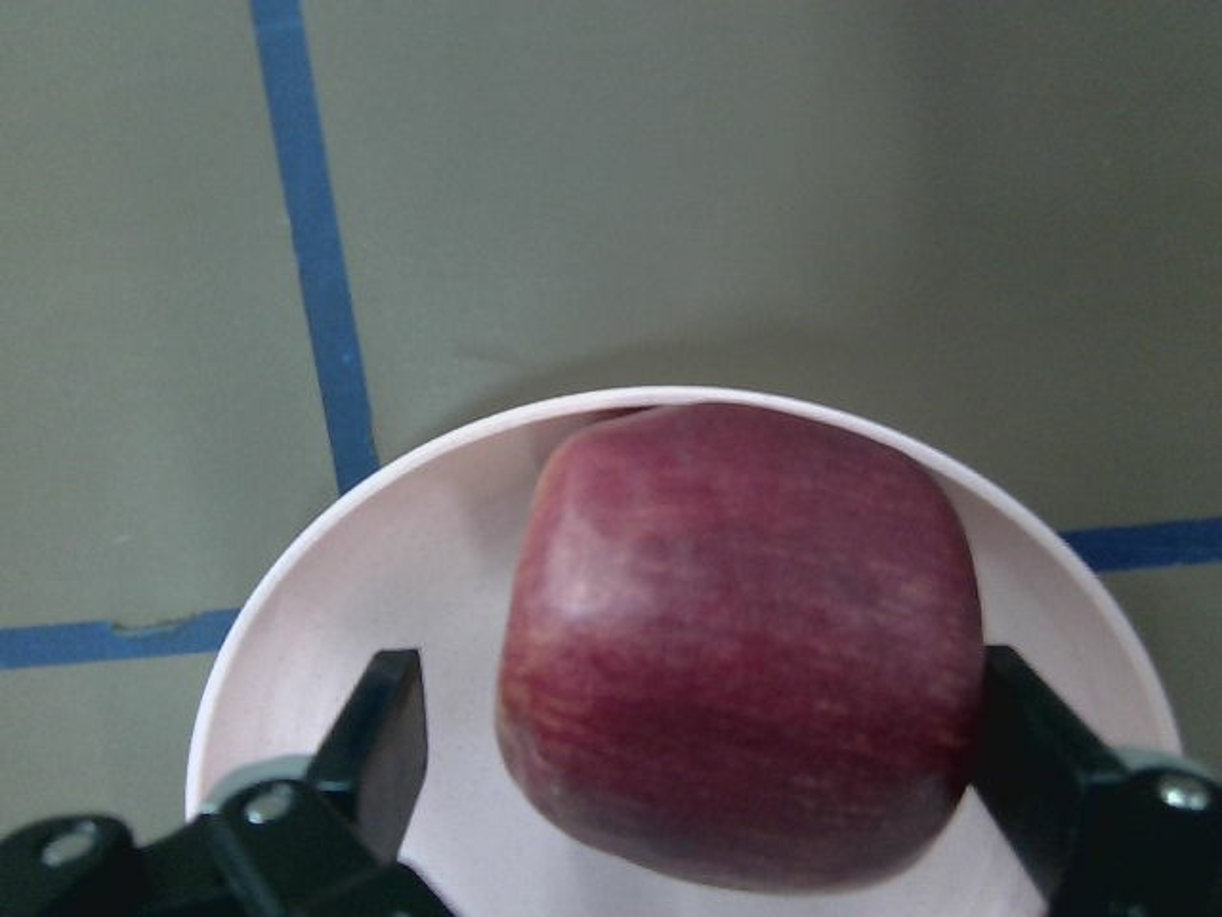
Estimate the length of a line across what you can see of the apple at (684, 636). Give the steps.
Actual span: about 7.0 cm
Edges: (511, 608), (980, 686)
Span in the image = sqrt((980 - 511)^2 + (686 - 608)^2) = 475 px
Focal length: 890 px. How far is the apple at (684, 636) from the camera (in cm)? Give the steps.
Distance from the camera = focal length * actual span / span in the image = 890 * 7.0 / 475 = 13.1 cm
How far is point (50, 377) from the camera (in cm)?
18.9
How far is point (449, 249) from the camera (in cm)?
17.8
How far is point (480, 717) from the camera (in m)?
0.194
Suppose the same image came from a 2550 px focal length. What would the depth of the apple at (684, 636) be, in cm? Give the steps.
Distance from the camera = focal length * actual span / span in the image = 2550 * 7.0 / 475 = 37.6 cm
